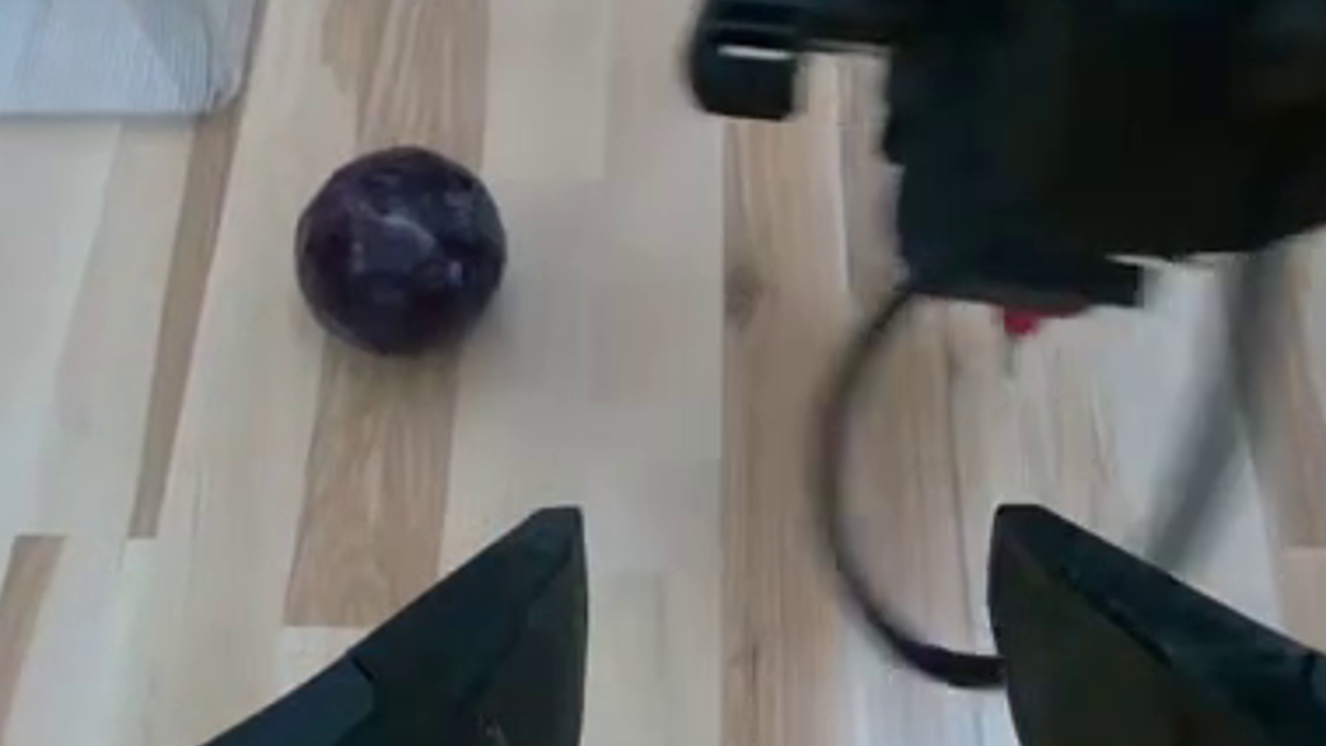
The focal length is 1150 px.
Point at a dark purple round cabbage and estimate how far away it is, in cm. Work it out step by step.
Location: (400, 236)
Edges: (299, 250), (505, 250)
Size in the image = 505 - 299 = 206 px
Actual size ≈ 6.2 cm
Depth = focal length · actual size / size in the image = 1150 · 6.2 / 206 = 34.6 cm
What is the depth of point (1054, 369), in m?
0.384
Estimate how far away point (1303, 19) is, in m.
0.141
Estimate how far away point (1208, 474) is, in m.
0.370
